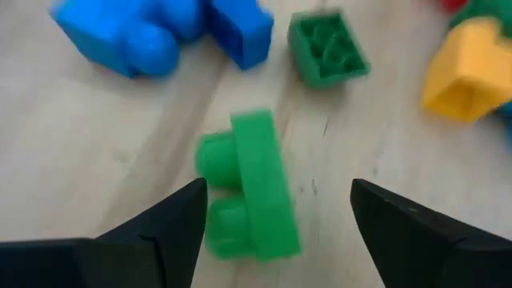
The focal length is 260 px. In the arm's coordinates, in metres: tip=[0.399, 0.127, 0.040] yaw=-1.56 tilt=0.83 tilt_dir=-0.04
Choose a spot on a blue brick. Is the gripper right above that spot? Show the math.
Blue brick: pixel (241, 24)
Where the gripper would land: (282, 189)
Offset right in the picture ≈ -0.020 m
Offset up in the picture ≈ 0.087 m
Picture right, in the arm's axes = (cos(yaw), sin(yaw)) = (cos(-1.56), sin(-1.56)) = (0.011, -1.000)
Picture up, in the arm's axes = (-sin(yaw), cos(yaw)) = (1.000, 0.011)
Move = offset right × picture right + offset up × picture up = -0.020 × (0.011, -1.000) + 0.087 × (1.000, 0.011) = (0.087, 0.021) m
Goal = tip + move = (0.399, 0.127) + (0.087, 0.021) = (0.486, 0.148) m
Distance to move = √(0.087² + 0.021²) = 0.089 m
Lined up (within 0.02 m)? 0.089 ≥ 0.02, so no
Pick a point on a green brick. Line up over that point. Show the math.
Green brick: pixel (331, 62)
Where the gripper would land: (282, 189)
Offset right in the picture ≈ 0.031 m
Offset up in the picture ≈ 0.074 m
Picture right, in the arm's axes = (cos(yaw), sin(yaw)) = (cos(-1.56), sin(-1.56)) = (0.011, -1.000)
Picture up, in the arm's axes = (-sin(yaw), cos(yaw)) = (1.000, 0.011)
Move = offset right × picture right + offset up × picture up = 0.031 × (0.011, -1.000) + 0.074 × (1.000, 0.011) = (0.074, -0.030) m
Goal = tip + move = (0.399, 0.127) + (0.074, -0.030) = (0.473, 0.097) m
Distance to move = √(0.074² + (-0.030)²) = 0.080 m
Lined up to begin with (within 0.02 m)? 0.080 ≥ 0.02, so no
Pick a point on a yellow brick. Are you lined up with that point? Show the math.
Yellow brick: pixel (468, 84)
Where the gripper would land: (282, 189)
Offset right in the picture ≈ 0.102 m
Offset up in the picture ≈ 0.058 m
Picture right, in the arm's axes = (cos(yaw), sin(yaw)) = (cos(-1.56), sin(-1.56)) = (0.011, -1.000)
Picture up, in the arm's axes = (-sin(yaw), cos(yaw)) = (1.000, 0.011)
Move = offset right × picture right + offset up × picture up = 0.102 × (0.011, -1.000) + 0.058 × (1.000, 0.011) = (0.059, -0.101) m
Goal = tip + move = (0.399, 0.127) + (0.059, -0.101) = (0.458, 0.026) m
Distance to move = √(0.059² + (-0.101)²) = 0.117 m
Lined up (within 0.02 m)? 0.117 ≥ 0.02, so no
